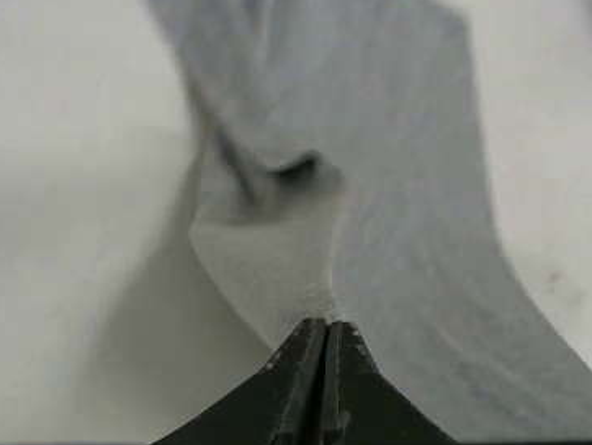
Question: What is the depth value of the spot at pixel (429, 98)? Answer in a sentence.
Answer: It's 52 centimetres away.

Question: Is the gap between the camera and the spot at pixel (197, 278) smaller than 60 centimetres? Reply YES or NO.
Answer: YES

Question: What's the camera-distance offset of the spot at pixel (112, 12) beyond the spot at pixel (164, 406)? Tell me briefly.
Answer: 7 centimetres more distance.

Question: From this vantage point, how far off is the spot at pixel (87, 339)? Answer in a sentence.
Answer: Its depth is about 33 centimetres.

